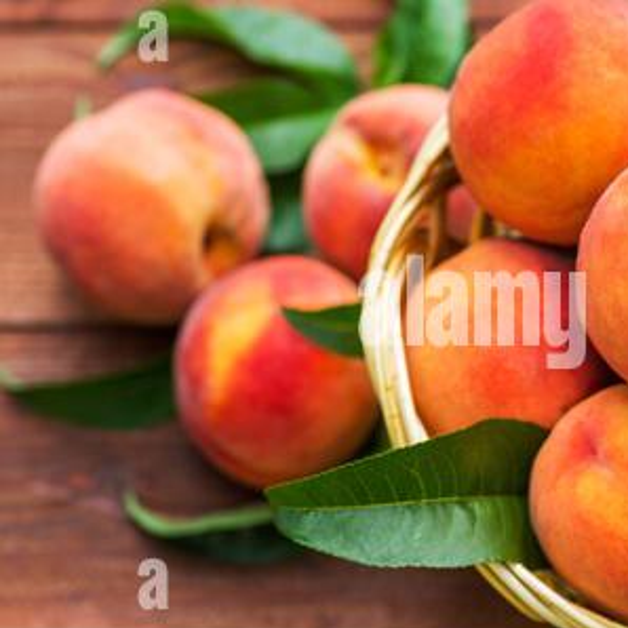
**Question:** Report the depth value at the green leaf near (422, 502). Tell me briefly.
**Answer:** Approximately 68.4cm.

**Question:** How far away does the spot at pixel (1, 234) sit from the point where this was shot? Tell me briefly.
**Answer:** The depth is 89.3cm.

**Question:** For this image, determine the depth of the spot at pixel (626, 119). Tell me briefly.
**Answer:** I'd say 68.7cm.

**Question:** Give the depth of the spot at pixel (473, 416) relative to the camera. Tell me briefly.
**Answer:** Close to 70.2cm.

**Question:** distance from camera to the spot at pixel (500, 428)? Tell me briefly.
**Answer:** Maybe 68.8cm.

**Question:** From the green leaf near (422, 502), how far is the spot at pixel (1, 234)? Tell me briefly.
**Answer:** Approximately 28.2cm.

